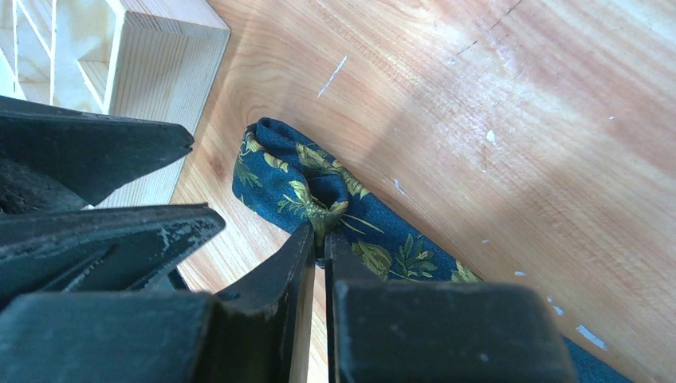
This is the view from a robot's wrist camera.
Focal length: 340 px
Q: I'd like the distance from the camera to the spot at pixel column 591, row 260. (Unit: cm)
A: around 10.2 centimetres
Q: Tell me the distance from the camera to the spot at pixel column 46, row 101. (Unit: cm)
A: around 27.7 centimetres
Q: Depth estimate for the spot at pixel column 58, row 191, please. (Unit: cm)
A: around 14.6 centimetres
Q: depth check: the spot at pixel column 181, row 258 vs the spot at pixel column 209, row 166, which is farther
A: the spot at pixel column 209, row 166
